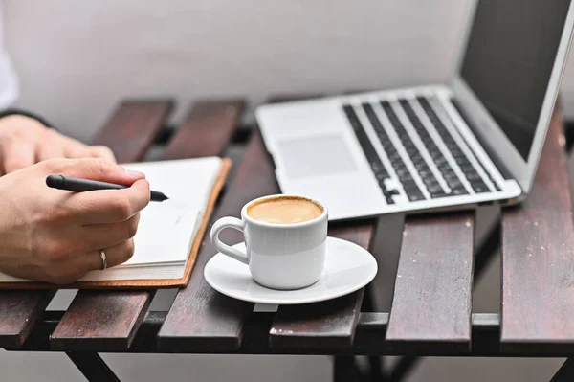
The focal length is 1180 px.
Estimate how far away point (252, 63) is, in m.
1.401
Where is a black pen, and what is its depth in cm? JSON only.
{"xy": [91, 186], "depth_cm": 89.2}
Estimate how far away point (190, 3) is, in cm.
137.5
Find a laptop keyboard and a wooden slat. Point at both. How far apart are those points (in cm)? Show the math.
Laptop keyboard: pixel (416, 156), depth ≈ 109.1 cm
Wooden slat: pixel (122, 303), depth ≈ 88.4 cm
Offset across the image ≈ 27.0 cm
Depth offset = 109.1 - 88.4 = 20.7 cm
Total distance = sqrt(offset across the image^2 + depth offset^2) = sqrt(27.0^2 + 20.7^2) = 34.0 cm
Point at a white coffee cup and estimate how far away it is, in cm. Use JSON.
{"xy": [278, 242], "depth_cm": 84.6}
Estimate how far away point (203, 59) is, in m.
1.405
